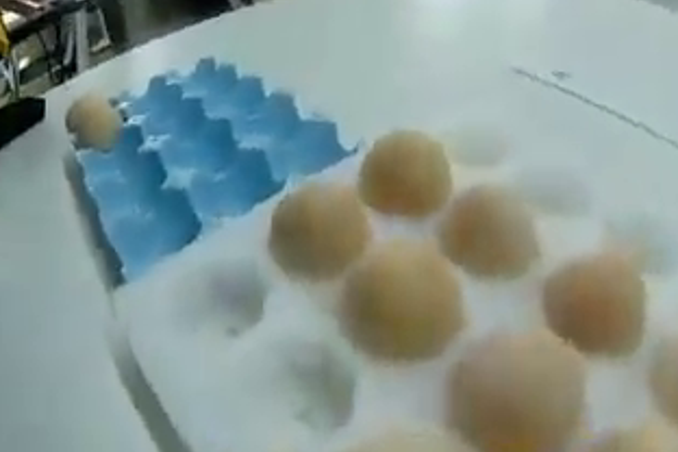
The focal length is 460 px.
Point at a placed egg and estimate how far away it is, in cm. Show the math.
Location: (400, 296)
Endpoints: (342, 299), (461, 299)
Size in pixels = 461 - 342 = 119 px
Real size ≈ 4.3 cm
Depth = focal length × real size / size in pixels = 460 × 4.3 / 119 = 16.6 cm
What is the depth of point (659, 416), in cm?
13.0
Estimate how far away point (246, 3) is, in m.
1.893
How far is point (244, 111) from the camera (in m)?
0.292
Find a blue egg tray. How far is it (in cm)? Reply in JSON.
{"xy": [211, 144], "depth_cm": 26.1}
